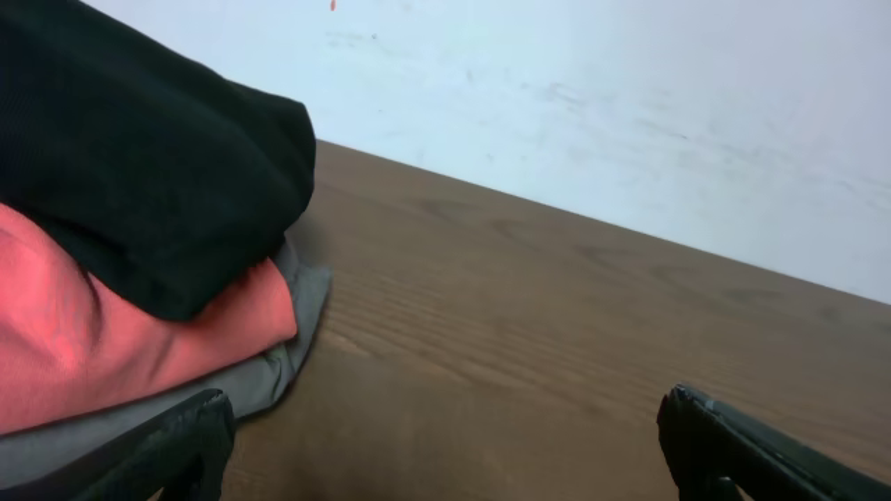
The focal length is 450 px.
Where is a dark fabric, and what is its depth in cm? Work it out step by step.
Location: (159, 157)
Edges: (80, 262), (176, 54)
Span in pixels = √((176 - 80)² + (262 - 54)²) = 229 px
Actual span ≈ 8.4 cm
Depth = focal length × actual span / span in pixels = 450 × 8.4 / 229 = 16.5 cm
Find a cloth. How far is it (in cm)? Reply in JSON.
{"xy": [93, 355], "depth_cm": 16.3}
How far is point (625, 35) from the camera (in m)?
0.501
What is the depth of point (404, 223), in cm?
48.5
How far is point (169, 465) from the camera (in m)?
0.074
